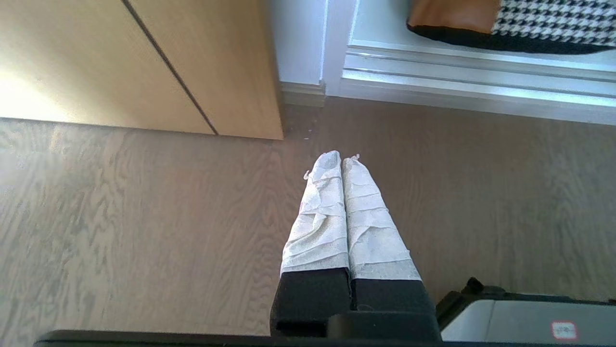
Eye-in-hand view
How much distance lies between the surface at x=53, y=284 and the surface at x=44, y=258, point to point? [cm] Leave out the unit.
6.1
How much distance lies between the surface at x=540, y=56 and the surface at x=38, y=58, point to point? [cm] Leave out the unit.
102.0
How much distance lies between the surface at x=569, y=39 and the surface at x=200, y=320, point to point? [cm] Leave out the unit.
96.1
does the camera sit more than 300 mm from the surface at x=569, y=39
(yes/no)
yes
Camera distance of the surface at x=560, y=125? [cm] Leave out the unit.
79.2
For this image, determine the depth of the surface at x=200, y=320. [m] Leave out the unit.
0.655
